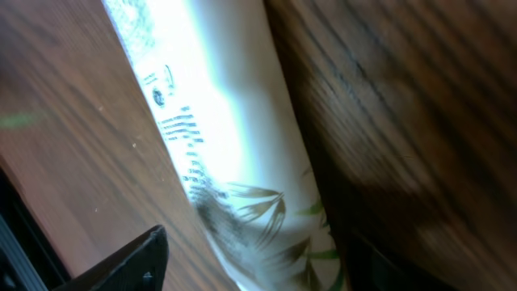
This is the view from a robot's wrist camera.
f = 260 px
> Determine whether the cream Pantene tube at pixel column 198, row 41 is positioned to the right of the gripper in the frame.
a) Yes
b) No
b
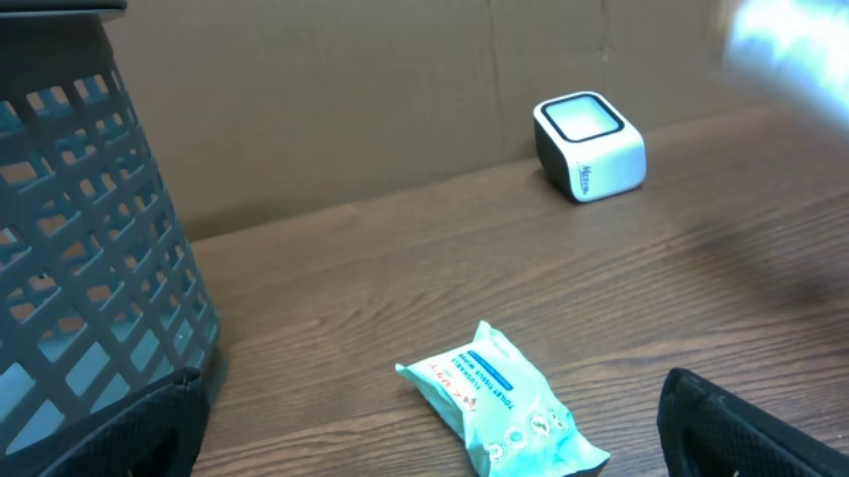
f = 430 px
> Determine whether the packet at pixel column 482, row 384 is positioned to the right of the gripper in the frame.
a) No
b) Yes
b
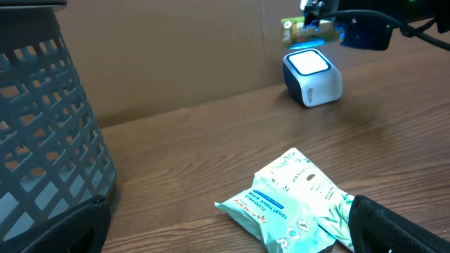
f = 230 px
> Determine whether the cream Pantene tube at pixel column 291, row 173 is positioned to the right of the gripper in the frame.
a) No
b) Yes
b
